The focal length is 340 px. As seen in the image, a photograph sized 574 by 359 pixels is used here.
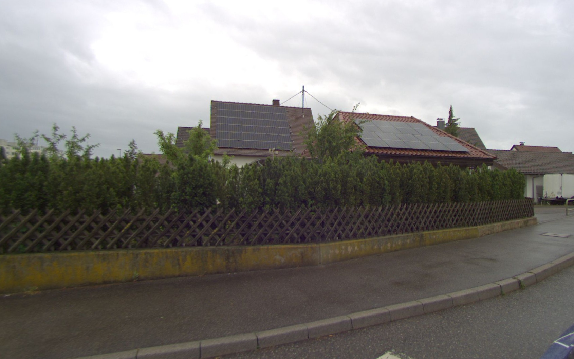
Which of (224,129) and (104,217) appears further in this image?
(224,129)

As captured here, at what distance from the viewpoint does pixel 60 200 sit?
15.4 ft

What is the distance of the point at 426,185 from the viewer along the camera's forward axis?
7.56 m

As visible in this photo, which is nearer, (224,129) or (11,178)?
(11,178)

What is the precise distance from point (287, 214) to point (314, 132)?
5.98 meters

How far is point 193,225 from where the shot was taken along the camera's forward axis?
17.0 ft

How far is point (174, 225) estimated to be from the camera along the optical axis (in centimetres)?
531

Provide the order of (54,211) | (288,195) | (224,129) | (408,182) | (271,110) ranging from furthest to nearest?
(271,110), (224,129), (408,182), (288,195), (54,211)

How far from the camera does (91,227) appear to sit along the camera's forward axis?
4943 millimetres

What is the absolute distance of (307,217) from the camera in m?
5.62

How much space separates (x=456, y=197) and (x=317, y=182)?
4.52m

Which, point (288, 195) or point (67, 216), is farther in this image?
point (288, 195)

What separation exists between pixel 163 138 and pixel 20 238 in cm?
541

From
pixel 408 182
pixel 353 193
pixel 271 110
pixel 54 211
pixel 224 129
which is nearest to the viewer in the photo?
pixel 54 211

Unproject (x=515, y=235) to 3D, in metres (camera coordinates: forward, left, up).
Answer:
(9.11, -6.28, -1.47)

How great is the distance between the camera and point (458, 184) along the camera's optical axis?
8.45m

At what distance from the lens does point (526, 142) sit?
6055cm

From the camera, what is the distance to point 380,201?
6.96 meters

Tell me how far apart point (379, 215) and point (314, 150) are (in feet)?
15.3

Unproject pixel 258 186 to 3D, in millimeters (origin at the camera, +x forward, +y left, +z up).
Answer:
(5651, 470, -120)

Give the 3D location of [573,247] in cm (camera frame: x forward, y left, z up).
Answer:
(696, -601, -137)

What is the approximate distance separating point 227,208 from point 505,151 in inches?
1367

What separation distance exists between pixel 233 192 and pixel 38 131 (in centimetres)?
785
